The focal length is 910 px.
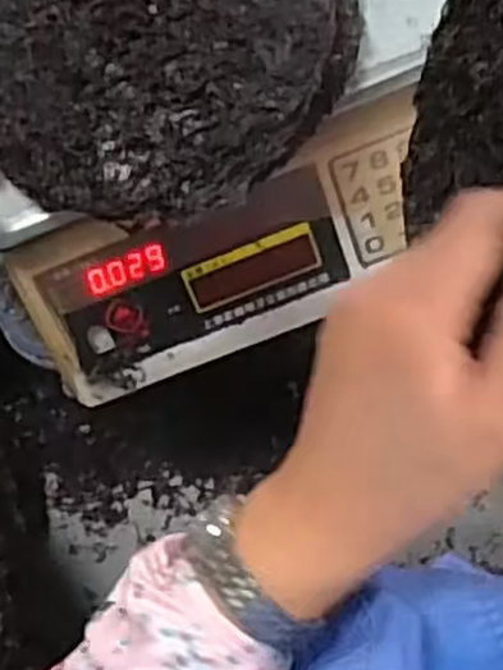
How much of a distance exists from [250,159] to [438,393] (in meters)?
0.240

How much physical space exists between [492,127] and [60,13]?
25.8 cm

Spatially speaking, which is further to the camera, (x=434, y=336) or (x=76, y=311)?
(x=76, y=311)

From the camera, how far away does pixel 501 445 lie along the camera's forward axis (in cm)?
28.5

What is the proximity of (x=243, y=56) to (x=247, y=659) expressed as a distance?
1.039 ft

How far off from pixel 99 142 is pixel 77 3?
8.2cm

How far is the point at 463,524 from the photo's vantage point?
0.780 meters

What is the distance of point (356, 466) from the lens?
0.303 meters

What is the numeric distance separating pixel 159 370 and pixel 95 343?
4.8cm

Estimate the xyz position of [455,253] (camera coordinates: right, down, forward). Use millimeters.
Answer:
(63, -25, 285)

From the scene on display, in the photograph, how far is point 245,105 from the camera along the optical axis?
48.7 cm

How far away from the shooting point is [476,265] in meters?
0.282

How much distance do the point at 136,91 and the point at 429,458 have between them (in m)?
0.297

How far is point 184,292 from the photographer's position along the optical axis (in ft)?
1.939

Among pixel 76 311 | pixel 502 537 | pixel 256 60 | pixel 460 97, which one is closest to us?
pixel 460 97

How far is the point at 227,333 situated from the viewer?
0.610 meters

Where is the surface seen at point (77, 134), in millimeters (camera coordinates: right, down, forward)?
(-94, -108, 498)

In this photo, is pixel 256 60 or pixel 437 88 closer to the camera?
pixel 437 88

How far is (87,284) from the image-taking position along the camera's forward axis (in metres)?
0.580

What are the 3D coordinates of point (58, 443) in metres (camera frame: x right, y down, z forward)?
(-0.177, 0.099, 0.823)

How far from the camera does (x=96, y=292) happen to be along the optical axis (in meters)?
0.583

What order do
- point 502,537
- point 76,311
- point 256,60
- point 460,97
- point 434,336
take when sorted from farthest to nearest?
point 502,537
point 76,311
point 256,60
point 460,97
point 434,336

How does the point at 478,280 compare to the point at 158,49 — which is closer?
the point at 478,280
